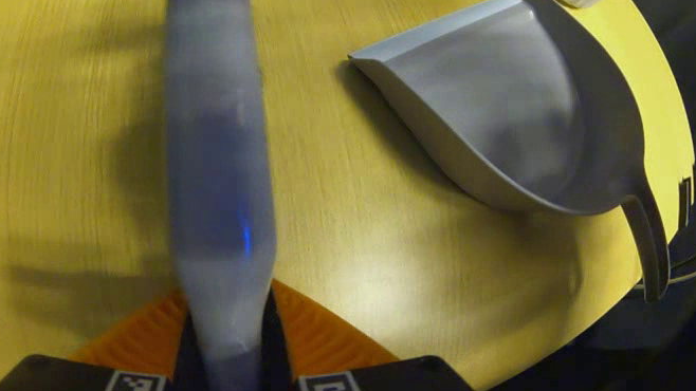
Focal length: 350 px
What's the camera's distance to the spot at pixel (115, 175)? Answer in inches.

About 5.1 inches.

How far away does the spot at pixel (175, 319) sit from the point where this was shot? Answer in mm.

About 103 millimeters.

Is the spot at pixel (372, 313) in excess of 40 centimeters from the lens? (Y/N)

N.

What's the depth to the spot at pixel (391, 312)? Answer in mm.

About 171 millimeters.

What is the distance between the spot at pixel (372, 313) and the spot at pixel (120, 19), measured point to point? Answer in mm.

About 233 millimeters.

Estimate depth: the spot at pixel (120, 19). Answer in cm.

About 13.5 centimeters.

